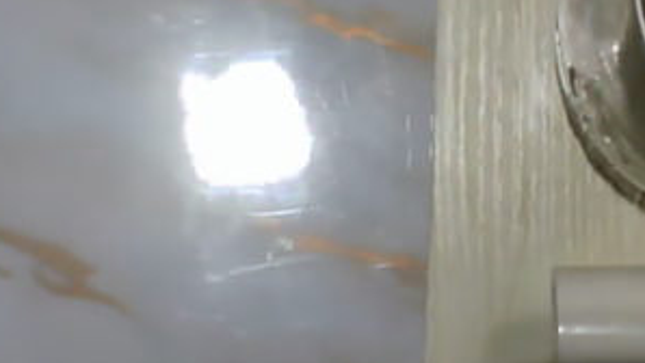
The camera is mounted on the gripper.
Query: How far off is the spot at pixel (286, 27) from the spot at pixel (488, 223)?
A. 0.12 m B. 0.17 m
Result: B
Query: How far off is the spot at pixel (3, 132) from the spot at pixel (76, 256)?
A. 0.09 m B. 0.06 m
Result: B
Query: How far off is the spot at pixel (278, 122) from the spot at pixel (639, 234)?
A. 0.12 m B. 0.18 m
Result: B
